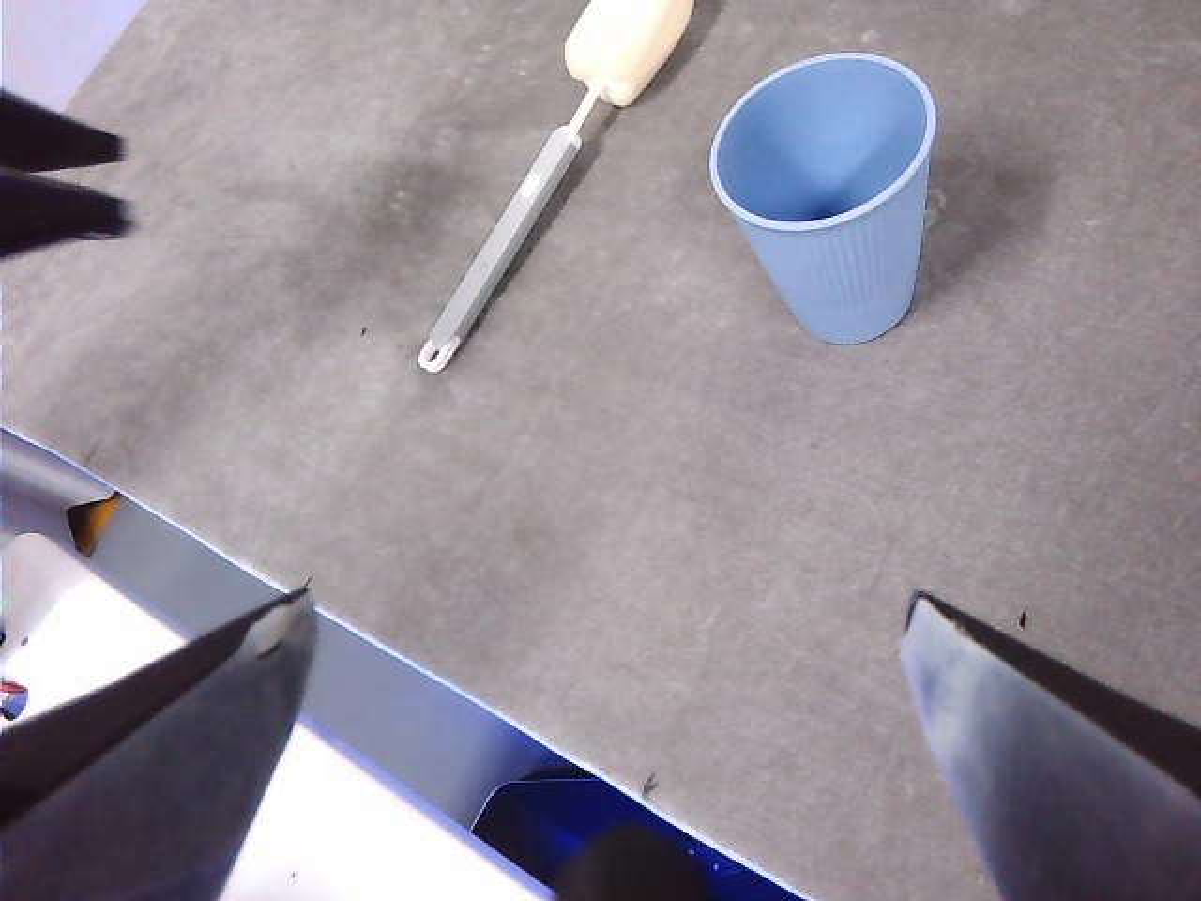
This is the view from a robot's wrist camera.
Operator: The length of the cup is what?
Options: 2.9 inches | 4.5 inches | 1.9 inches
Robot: 4.5 inches
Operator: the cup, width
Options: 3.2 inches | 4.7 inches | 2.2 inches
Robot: 3.2 inches
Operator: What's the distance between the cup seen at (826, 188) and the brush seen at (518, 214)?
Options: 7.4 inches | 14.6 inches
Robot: 7.4 inches
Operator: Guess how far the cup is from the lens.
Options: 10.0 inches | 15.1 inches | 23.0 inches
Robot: 15.1 inches
